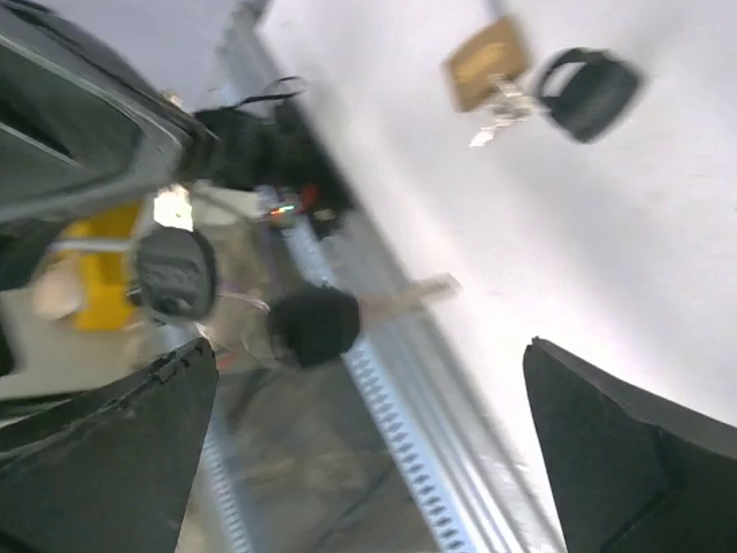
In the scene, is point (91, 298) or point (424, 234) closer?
point (424, 234)

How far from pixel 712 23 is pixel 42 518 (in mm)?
413

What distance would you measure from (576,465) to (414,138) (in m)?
0.43

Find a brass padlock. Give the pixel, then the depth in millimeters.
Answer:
(489,62), 425 millimeters

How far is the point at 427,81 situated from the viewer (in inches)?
19.55

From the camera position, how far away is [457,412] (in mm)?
462

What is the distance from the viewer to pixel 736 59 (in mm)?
316

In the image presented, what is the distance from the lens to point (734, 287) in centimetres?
31.2

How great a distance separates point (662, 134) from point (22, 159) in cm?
35.9

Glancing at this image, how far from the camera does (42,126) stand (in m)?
0.14

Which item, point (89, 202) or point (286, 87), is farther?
point (286, 87)

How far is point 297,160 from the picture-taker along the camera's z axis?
1.929ft

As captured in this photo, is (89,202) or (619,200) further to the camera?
(619,200)

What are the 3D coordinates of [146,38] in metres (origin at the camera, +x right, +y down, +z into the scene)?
(-0.314, -0.338, 0.747)

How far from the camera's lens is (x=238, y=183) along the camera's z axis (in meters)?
0.55

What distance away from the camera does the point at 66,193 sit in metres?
0.15

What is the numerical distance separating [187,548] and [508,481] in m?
0.62

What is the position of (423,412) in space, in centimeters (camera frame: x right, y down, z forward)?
(5.2, 12.8, 48.9)

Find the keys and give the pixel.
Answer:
(312, 324)
